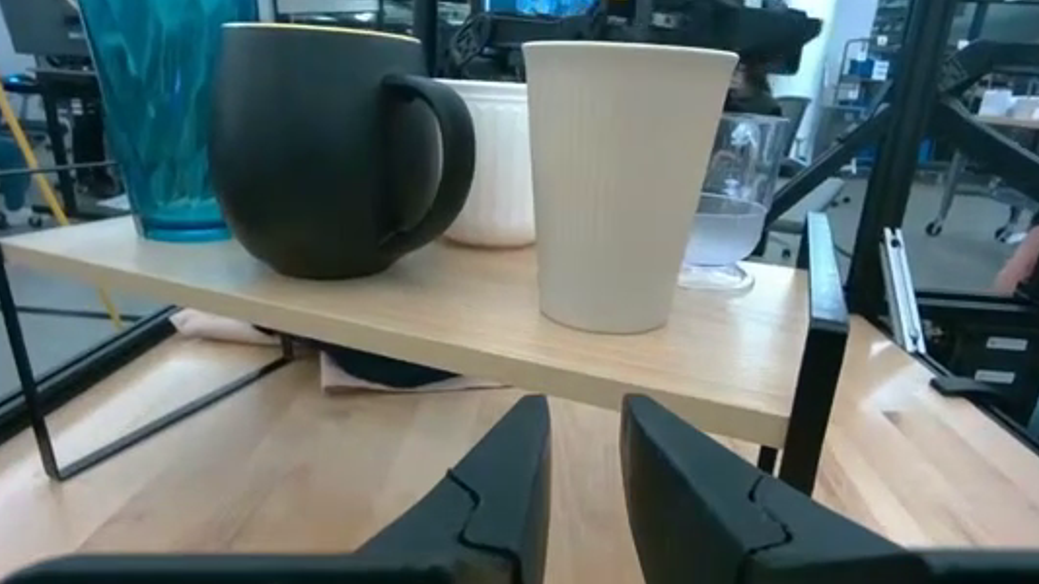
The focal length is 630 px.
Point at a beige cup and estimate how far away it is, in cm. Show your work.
Position in the image: (631, 183)
Opposite edges: (630, 43), (630, 333)
Size in the image = 333 - 43 = 290 px
True size ≈ 10.8 cm
Distance = focal length * true size / size in the image = 630 * 10.8 / 290 = 23.5 cm
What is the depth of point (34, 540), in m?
0.333
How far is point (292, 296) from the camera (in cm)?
27.6
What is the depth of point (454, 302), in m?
0.280
